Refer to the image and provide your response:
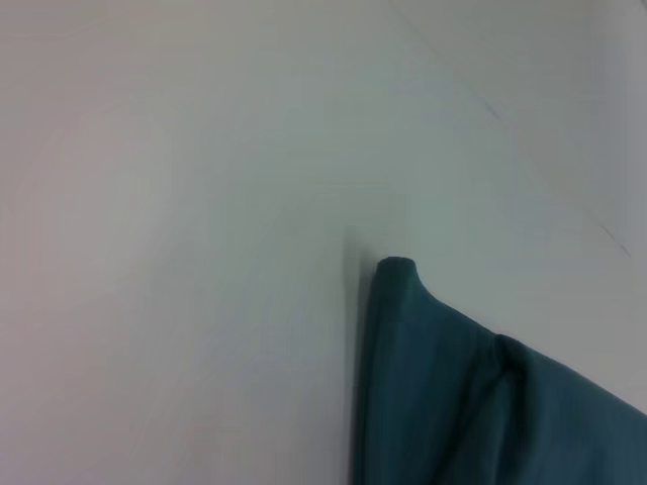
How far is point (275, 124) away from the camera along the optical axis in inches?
9.42

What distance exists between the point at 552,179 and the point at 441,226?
16.0 centimetres

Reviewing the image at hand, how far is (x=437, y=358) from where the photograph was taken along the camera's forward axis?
26.0 cm

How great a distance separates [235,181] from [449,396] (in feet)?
0.409

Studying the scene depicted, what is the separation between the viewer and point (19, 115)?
0.549ft

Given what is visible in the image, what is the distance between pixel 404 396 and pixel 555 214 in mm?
218

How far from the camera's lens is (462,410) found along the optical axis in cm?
25.4

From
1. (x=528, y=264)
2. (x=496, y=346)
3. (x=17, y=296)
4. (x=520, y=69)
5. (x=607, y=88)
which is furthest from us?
(x=607, y=88)

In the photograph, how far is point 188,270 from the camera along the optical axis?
0.617 feet

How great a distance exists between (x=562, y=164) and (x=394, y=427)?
0.290 m

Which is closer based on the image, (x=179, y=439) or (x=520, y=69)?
(x=179, y=439)

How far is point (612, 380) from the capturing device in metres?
0.371

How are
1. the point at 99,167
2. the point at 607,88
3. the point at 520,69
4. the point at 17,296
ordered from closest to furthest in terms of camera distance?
the point at 17,296 < the point at 99,167 < the point at 520,69 < the point at 607,88

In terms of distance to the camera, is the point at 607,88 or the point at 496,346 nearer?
the point at 496,346

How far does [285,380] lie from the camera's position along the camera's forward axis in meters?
0.200

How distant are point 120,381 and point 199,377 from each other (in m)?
0.024

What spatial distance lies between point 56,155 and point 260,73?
0.324 feet

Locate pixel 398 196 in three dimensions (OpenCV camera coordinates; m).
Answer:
(0.037, -0.023, 0.283)

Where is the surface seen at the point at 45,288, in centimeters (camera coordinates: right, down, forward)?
(-6.8, 1.1, 15.6)

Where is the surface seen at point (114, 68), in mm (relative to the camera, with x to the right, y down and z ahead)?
(-64, -56, 195)

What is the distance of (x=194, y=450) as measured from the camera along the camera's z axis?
0.169 m

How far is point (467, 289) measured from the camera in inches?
11.59
